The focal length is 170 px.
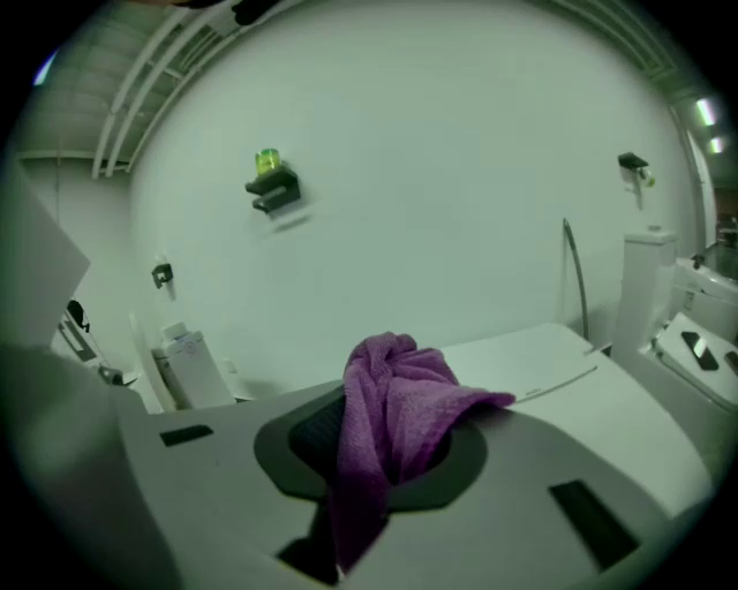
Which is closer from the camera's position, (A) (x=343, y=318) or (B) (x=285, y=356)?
(A) (x=343, y=318)

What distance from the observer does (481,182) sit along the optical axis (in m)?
0.47

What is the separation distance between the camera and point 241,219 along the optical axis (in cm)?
62.2

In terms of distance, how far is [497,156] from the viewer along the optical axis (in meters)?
0.43

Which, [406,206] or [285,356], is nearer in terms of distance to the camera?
[406,206]

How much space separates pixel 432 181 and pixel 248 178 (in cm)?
74.3

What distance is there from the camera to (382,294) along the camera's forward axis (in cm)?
61.7

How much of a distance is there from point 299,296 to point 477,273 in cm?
67.6

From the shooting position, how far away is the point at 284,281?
664 mm

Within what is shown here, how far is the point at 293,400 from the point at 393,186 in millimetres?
611

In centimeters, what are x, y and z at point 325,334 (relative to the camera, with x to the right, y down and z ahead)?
(-19.4, 16.4, 69.7)

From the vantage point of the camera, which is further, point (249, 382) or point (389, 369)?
point (249, 382)

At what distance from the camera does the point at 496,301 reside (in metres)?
0.56

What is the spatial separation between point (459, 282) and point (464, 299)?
6.2 cm

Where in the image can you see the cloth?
(398, 405)

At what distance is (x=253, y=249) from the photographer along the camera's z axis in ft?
2.13

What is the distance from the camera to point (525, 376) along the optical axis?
0.25 m

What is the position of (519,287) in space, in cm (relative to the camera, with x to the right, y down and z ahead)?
(54.3, -2.8, 53.4)
